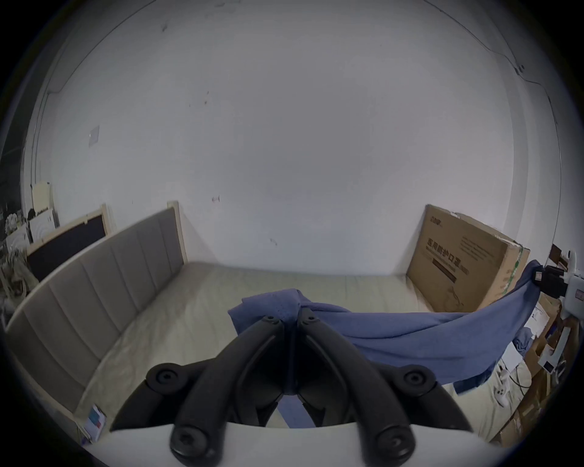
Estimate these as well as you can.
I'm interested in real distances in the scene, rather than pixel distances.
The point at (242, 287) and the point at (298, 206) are 510 millimeters apart.
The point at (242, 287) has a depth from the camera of 828 millimeters.
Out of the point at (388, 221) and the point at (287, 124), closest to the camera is the point at (287, 124).
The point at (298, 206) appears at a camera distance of 896 millimeters.
